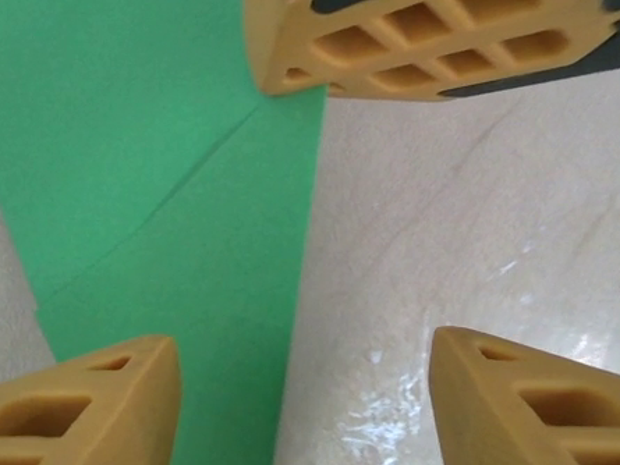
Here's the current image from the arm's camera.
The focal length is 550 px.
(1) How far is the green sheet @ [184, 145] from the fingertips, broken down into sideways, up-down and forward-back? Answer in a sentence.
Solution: 2.8 cm left, 1.6 cm up and 5.0 cm forward to get there.
